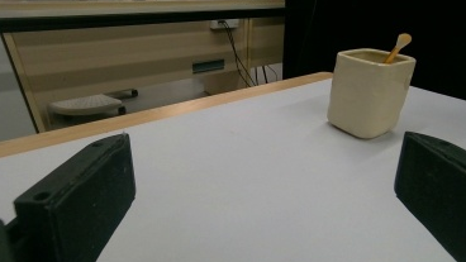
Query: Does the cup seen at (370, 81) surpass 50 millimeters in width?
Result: yep
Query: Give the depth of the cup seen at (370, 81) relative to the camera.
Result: Approximately 33.9 centimeters.
